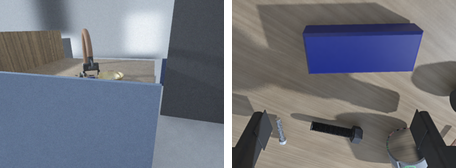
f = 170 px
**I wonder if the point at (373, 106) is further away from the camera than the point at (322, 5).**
yep

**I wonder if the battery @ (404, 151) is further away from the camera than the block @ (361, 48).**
yep

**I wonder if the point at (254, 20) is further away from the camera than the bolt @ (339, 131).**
nope

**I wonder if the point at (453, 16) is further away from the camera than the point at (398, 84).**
nope

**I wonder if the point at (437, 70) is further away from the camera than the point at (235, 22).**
yep

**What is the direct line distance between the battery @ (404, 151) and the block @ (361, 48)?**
around 9.3 cm

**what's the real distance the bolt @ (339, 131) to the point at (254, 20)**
around 9.6 cm

